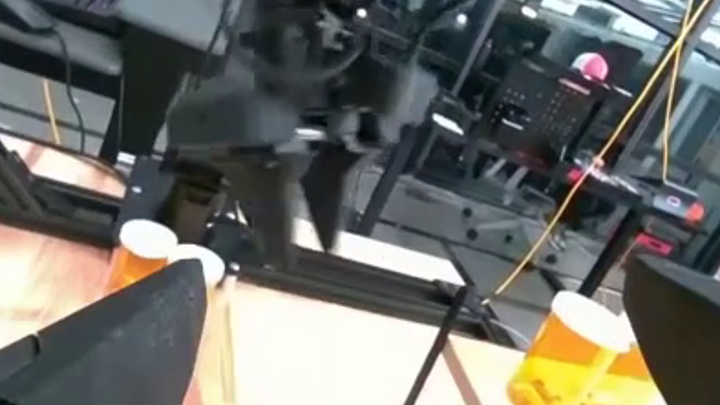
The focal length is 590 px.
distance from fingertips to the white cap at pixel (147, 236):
423 millimeters.
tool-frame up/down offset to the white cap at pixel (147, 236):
160 millimeters down.
